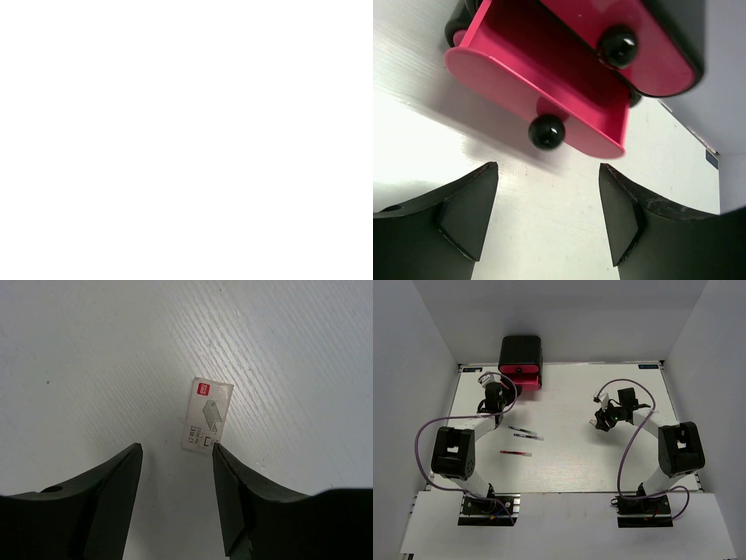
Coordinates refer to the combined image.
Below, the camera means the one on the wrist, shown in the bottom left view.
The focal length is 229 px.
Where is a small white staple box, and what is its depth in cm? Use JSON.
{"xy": [206, 415], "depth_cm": 17.1}
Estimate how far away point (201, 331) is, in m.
0.180
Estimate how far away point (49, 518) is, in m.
0.051
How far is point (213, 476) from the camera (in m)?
0.190
